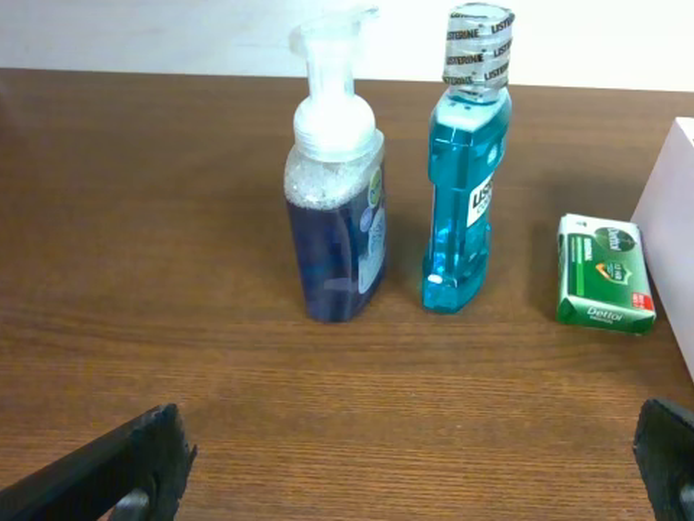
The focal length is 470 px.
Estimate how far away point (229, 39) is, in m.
0.57
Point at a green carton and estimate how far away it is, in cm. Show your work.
Location: (605, 291)
Edges: (562, 273), (647, 275)
Size in pixels = √((647 − 562)² + (275 − 273)²) = 85 px
Real size ≈ 5.4 cm
Depth = focal length × real size / size in pixels = 470 × 5.4 / 85 = 29.9 cm
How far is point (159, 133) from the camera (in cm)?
47.8
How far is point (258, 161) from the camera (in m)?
0.44
